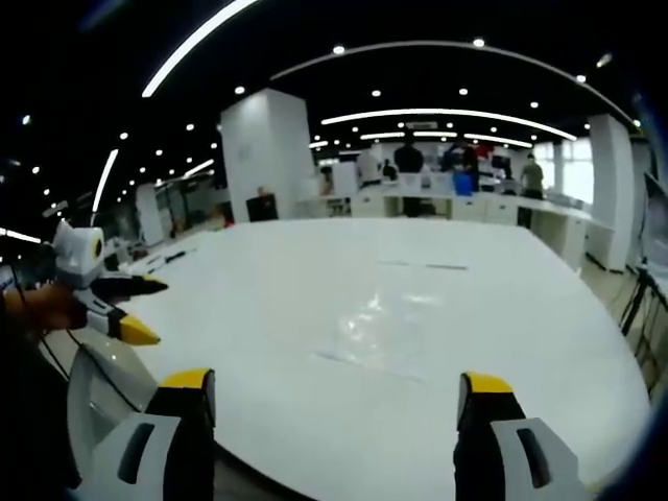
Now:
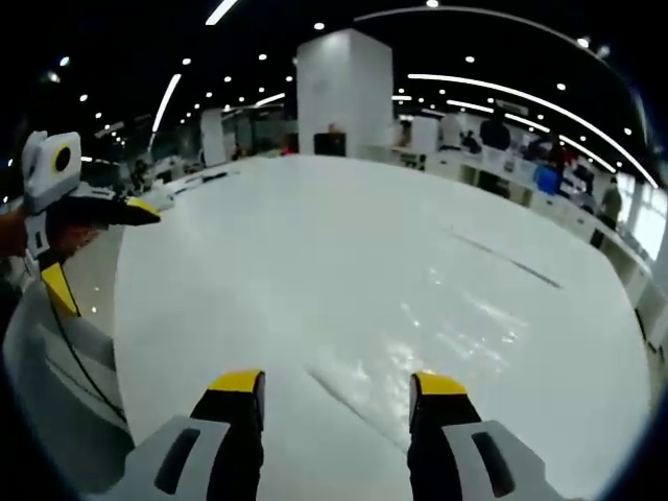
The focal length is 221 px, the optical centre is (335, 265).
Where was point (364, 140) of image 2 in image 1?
[292, 197]
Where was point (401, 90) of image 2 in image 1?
[317, 137]
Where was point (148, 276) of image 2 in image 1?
[168, 341]
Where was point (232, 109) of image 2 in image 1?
[163, 182]
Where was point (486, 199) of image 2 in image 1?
[408, 225]
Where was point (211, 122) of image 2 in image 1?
[146, 198]
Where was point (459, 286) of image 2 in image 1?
[390, 292]
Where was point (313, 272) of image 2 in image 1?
[296, 309]
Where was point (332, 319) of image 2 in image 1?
[319, 329]
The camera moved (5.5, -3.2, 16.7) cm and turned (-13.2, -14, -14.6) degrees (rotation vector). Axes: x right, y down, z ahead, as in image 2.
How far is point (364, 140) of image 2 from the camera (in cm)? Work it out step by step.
Same point in image 1: (292, 197)
Lens distortion: too large to triangulate
Depth ≈ 282.5 cm
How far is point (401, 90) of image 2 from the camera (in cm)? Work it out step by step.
Same point in image 1: (317, 137)
Lens distortion: too large to triangulate
Depth ≈ 387.5 cm
